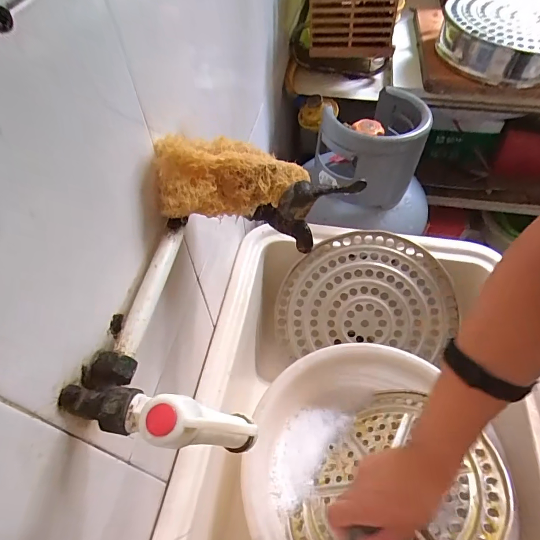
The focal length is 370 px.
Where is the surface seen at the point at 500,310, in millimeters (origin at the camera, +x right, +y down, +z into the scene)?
(226, 40, 363)

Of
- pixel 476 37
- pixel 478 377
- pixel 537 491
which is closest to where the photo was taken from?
pixel 478 377

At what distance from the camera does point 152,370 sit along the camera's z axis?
0.361m

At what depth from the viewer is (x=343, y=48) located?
2.505 feet

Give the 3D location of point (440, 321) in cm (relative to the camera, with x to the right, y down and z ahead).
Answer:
(28.5, 8.6, 61.9)

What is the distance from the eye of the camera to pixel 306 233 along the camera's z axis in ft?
1.153

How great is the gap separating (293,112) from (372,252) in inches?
17.35

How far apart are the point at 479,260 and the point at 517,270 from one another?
0.288 m

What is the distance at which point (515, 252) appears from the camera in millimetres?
339

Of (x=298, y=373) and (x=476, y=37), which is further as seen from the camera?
(x=476, y=37)

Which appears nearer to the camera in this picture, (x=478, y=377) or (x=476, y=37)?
(x=478, y=377)

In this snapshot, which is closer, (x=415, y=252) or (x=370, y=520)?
(x=370, y=520)

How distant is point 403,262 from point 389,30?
47.8 cm

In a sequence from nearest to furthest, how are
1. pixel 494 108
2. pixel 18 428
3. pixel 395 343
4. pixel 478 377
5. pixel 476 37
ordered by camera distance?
pixel 18 428 → pixel 478 377 → pixel 395 343 → pixel 476 37 → pixel 494 108

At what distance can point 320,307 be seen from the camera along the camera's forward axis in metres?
0.639

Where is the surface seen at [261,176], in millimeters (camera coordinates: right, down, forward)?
(-7, -83, 329)

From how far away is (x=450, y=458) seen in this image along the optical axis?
39.3 cm

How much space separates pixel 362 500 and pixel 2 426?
376mm

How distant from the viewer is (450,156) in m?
1.195

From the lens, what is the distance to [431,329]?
2.035 feet

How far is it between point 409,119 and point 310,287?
0.394m

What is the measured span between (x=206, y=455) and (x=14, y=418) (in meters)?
0.305

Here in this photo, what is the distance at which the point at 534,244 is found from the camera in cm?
32.4
